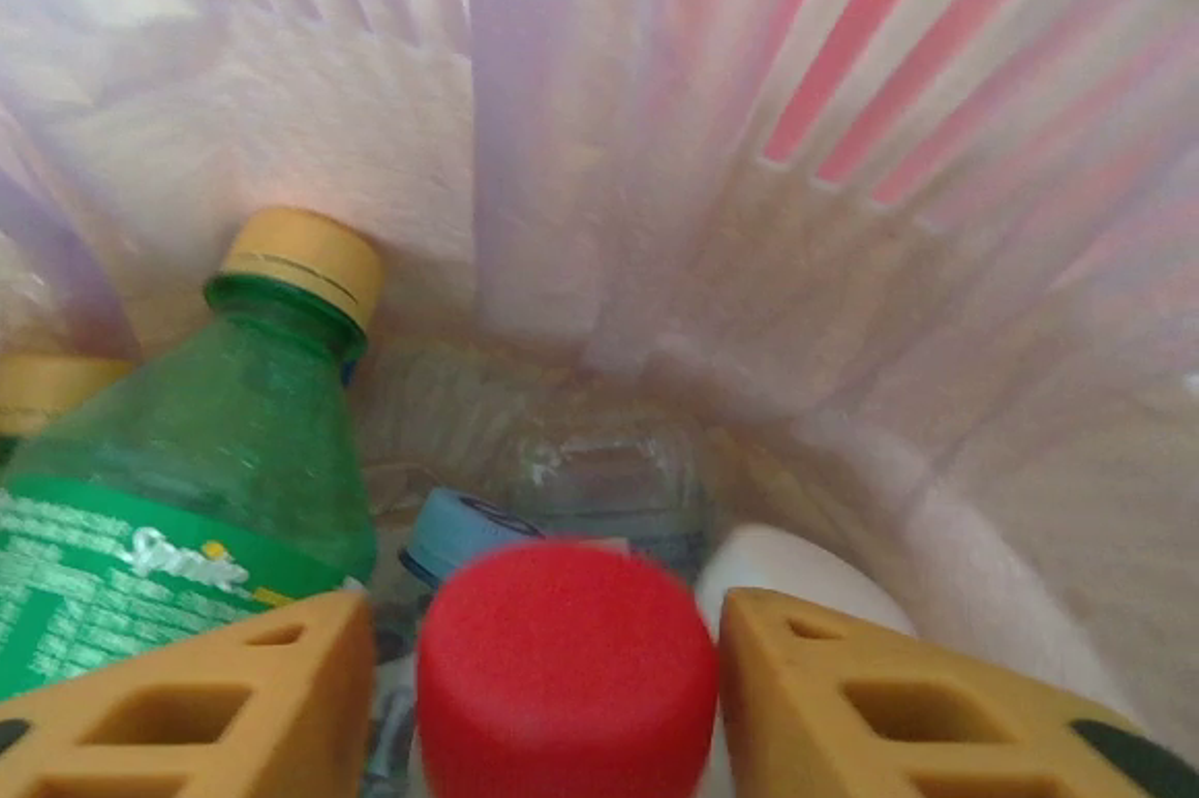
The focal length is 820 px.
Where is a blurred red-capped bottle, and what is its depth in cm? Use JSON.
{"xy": [563, 679], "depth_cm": 7.5}
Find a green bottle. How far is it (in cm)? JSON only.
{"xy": [147, 503], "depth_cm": 11.2}
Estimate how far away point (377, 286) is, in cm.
15.8
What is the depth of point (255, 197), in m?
0.146
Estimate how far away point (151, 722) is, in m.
0.072
